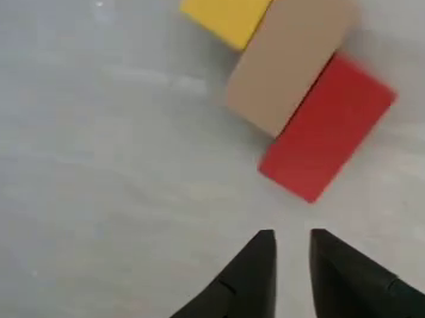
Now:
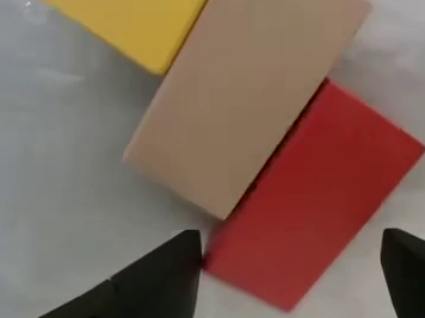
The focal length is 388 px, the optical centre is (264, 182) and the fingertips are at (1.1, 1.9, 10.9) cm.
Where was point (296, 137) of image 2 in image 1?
[316, 90]
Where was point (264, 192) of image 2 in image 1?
[296, 125]
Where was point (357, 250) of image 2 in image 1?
[354, 164]
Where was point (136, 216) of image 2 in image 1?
[221, 135]
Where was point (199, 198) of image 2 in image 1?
[262, 125]
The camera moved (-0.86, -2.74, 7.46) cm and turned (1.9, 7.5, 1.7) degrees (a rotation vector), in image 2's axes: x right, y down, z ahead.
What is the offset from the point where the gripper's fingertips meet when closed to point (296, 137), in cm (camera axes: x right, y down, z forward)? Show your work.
Same point in image 1: (316, 90)
Lens distortion: small
With the camera's turn undone = (316, 90) rotated by (-1.9, -7.5, -1.7) degrees = (262, 103)
Disparity in x = 262 - 296 = -34 px
Pixels from centre = 262 - 264 = -2 px
Depth = (focal length * move right - pixels from centre * move ahead) / disparity = (388 * (-0.86) - (-2) * 7.46) / (-34) = (-333.68 - (-14.92)) / (-34) = -318.76 / (-34) = 9.4 cm
Right of the camera = (x - centre x) * depth / focal length = (296 - 264) * 9.4 / 388 = 0.8 cm
Down from the camera = (y - centre y) * depth / focal length = (137 - 182) * 9.4 / 388 = -1.1 cm
From the fingertips = (right, down, depth) - fingertips = (0.8, -1.1, 9.4) - (1.1, 1.9, 10.9) = (-0.3, -3.0, -1.5) cm
Between the fingers? no
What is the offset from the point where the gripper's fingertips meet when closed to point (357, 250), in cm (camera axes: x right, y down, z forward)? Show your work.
Same point in image 1: (354, 164)
Lens distortion: small
With the camera's turn undone = (354, 164) rotated by (-1.9, -7.5, -1.7) degrees = (301, 175)
Disparity in y = 175 - 250 = -75 px
Pixels from centre = 175 - 182 = -7 px
Depth = (focal length * move down - pixels from centre * move ahead) / disparity = (388 * (-2.74) - (-7) * 7.46) / (-75) = (-1063.12 - (-52.22)) / (-75) = -1010.9 / (-75) = 13.5 cm
Right of the camera = (x - centre x) * depth / focal length = (357 - 264) * 13.5 / 388 = 3.2 cm
Down from the camera = (y - centre y) * depth / focal length = (250 - 182) * 13.5 / 388 = 2.4 cm
From the fingertips = (right, down, depth) - fingertips = (3.2, 2.4, 13.5) - (1.1, 1.9, 10.9) = (2.1, 0.5, 2.6) cm
Between the fingers? no
